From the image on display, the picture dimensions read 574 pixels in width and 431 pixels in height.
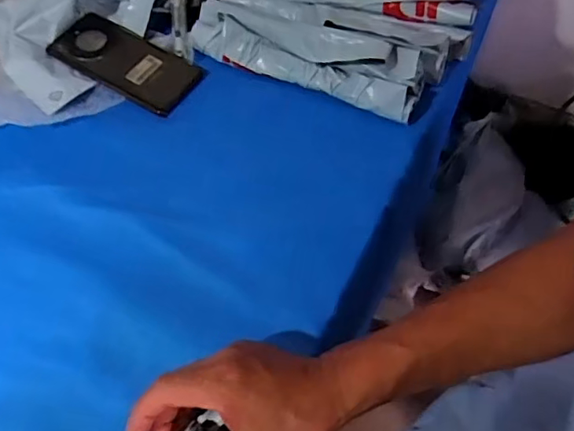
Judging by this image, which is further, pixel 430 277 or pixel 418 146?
pixel 430 277

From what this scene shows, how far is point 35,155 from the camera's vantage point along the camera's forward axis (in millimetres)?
565

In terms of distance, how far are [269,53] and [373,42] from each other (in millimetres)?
119

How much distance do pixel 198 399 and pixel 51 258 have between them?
0.22 m

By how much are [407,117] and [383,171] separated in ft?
0.20

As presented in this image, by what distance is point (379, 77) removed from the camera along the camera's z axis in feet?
1.79

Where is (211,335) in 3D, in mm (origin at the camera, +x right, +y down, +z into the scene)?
(-63, 100, 475)

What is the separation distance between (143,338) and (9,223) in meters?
0.18

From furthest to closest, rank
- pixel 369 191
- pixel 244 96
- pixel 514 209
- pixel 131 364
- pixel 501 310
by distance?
pixel 514 209 > pixel 244 96 > pixel 369 191 > pixel 131 364 > pixel 501 310

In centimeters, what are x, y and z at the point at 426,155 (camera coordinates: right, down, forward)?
(14.8, -6.4, 56.7)

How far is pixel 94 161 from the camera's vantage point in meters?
0.56

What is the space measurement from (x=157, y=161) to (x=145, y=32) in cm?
17.8

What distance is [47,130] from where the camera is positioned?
57.9cm

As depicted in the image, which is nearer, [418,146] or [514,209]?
[418,146]

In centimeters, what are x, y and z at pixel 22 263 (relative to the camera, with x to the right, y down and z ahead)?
(-23.8, 4.2, 51.9)

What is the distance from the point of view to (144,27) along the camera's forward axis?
647mm

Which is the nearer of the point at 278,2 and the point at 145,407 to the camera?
the point at 145,407

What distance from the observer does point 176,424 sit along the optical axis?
0.41 meters

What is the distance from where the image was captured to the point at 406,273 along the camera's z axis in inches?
41.92

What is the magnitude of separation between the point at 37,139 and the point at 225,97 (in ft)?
0.64

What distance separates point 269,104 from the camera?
58.7 cm

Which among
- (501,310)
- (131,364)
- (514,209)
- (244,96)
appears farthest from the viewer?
(514,209)

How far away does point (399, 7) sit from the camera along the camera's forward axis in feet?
1.91
